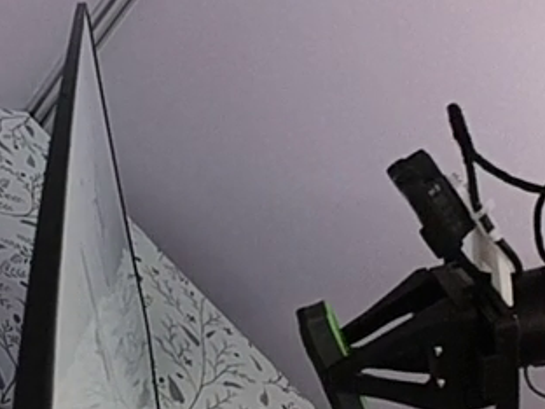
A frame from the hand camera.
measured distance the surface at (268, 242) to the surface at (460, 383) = 48.7 centimetres.
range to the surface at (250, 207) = 78.5 centimetres.
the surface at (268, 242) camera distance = 78.0 centimetres.
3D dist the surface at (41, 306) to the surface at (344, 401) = 25.2 centimetres.
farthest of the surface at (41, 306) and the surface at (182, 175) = The surface at (182, 175).
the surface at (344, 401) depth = 32.9 centimetres.
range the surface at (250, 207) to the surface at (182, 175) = 10.6 centimetres.
